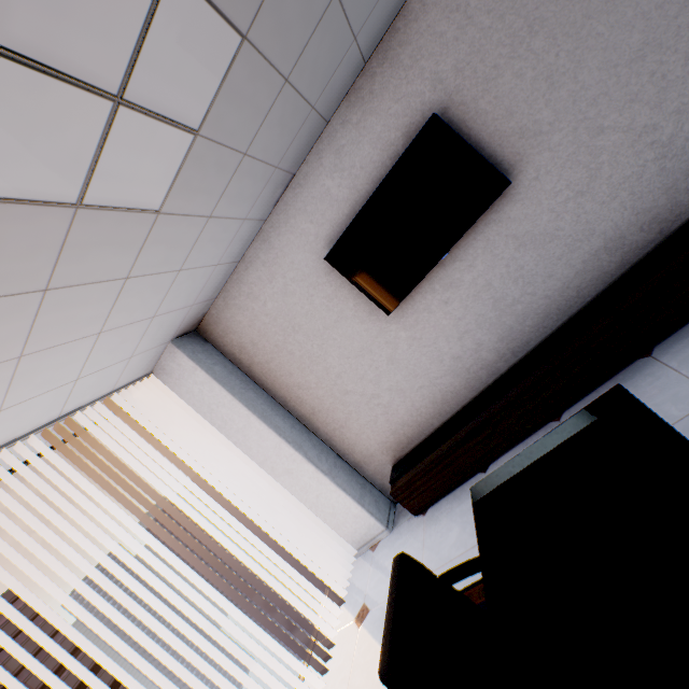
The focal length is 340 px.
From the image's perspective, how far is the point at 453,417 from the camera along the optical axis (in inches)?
133

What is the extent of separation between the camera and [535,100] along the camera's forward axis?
8.39 ft

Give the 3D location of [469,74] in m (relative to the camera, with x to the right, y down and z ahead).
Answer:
(0.95, -2.04, 2.60)

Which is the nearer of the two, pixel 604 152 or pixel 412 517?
pixel 604 152

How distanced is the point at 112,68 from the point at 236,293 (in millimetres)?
2423

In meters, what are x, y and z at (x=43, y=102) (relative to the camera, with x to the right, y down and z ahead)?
(-1.02, -0.82, 1.17)

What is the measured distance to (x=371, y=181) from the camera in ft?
9.80

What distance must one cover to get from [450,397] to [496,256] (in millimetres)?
1382

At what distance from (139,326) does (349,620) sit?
3126 mm

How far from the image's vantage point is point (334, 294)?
3.38 meters

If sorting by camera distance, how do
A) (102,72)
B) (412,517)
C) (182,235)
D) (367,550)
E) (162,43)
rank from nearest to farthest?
1. (102,72)
2. (162,43)
3. (182,235)
4. (412,517)
5. (367,550)

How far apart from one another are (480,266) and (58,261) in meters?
2.90

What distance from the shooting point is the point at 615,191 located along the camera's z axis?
2.60m

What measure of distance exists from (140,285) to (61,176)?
107cm

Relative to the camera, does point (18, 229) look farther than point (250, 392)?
No

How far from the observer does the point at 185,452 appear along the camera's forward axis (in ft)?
12.5

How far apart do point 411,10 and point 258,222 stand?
198 centimetres

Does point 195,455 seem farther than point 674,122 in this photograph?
Yes

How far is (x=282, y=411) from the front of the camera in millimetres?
3842

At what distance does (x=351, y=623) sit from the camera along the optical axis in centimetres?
301

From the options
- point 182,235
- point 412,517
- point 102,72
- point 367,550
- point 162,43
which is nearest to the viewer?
point 102,72

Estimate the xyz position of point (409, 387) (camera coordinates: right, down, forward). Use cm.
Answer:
(66, 43, 347)

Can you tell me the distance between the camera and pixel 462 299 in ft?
10.2
